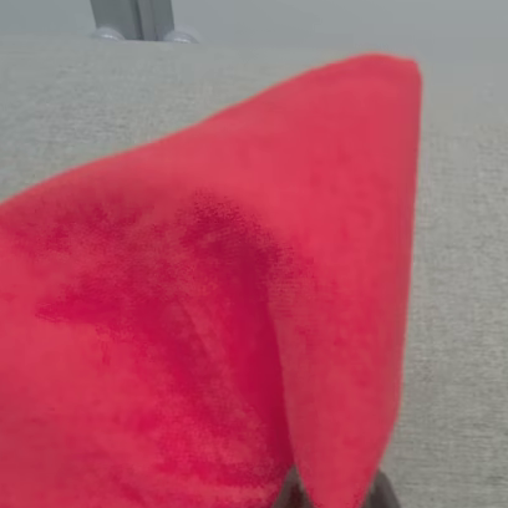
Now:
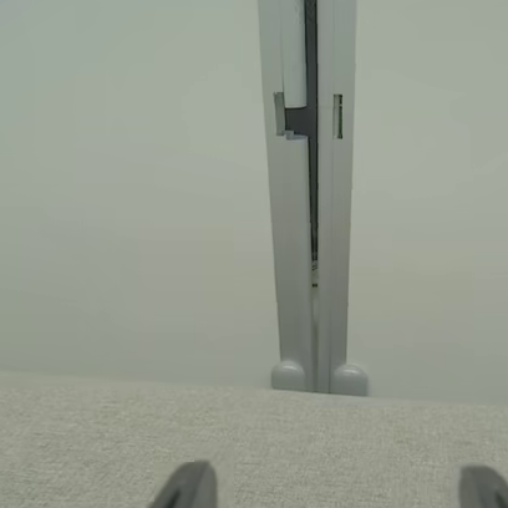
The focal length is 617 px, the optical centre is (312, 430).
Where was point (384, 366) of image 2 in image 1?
[210, 25]
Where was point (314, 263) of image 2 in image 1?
out of view
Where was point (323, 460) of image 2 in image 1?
[68, 94]
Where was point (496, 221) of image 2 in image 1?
out of view
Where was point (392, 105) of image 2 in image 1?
out of view
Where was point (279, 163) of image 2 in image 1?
out of view
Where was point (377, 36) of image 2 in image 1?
out of view
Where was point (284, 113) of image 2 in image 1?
out of view
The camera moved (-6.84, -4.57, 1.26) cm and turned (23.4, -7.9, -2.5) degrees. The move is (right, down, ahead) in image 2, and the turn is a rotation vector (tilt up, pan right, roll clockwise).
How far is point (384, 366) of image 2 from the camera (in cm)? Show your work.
Same point in image 1: (210, 25)
Lens distortion: too large to triangulate
Depth ~ 66.2 cm
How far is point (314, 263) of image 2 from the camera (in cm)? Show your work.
Same point in image 1: out of view, so can't triangulate
Depth ~ 62.0 cm
